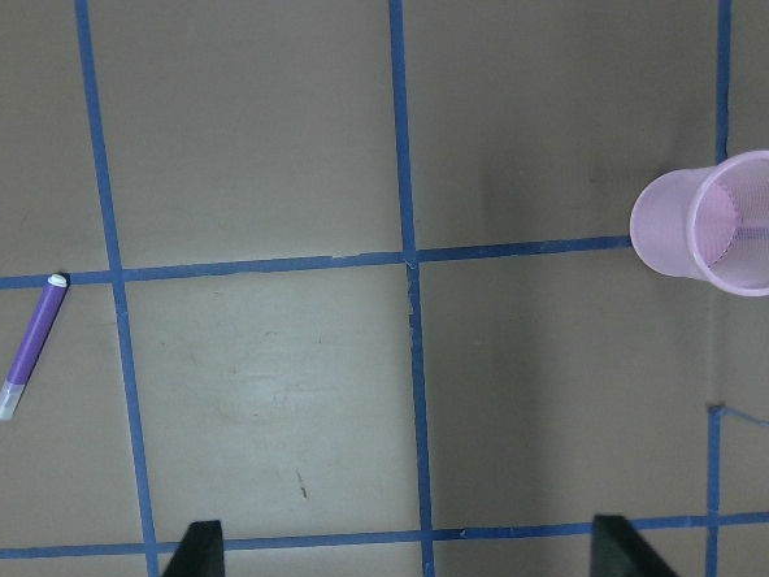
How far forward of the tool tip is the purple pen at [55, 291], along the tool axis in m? 0.327 m in the pointing direction.
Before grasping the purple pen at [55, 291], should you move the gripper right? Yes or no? no
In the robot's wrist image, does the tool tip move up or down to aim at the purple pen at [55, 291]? Camera frame says up.
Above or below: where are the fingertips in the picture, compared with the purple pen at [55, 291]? In the picture, the fingertips are below the purple pen at [55, 291].
